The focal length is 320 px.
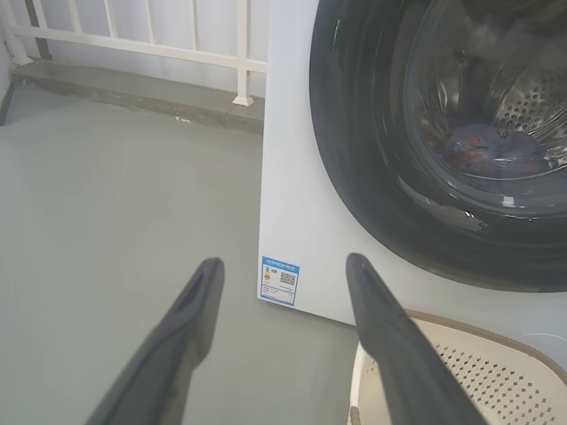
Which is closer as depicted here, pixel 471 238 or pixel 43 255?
pixel 471 238

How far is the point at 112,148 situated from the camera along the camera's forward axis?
1113 millimetres

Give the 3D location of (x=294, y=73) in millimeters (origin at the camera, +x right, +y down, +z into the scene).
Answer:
(13, -159, 369)

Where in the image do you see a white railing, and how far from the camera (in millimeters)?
(140, 46), 1266 millimeters

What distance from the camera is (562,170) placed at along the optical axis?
0.378 meters

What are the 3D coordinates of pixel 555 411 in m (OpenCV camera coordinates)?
(0.371, 0.271, 0.386)

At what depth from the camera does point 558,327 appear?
443 millimetres

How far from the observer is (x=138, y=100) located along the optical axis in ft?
4.337

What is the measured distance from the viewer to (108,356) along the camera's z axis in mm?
510

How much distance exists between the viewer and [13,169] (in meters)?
0.970

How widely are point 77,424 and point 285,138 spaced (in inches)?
19.03

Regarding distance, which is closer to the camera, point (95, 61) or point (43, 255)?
point (43, 255)

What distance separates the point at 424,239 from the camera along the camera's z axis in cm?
39.5

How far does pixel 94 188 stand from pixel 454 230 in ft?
3.013

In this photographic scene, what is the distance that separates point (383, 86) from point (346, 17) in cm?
8.2

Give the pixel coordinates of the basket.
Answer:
[463,382]

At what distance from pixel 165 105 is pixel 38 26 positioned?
26.71 inches

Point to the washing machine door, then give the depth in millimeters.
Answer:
(372, 195), 386 millimeters

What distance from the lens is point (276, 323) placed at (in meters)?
0.588

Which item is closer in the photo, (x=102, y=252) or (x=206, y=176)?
(x=102, y=252)
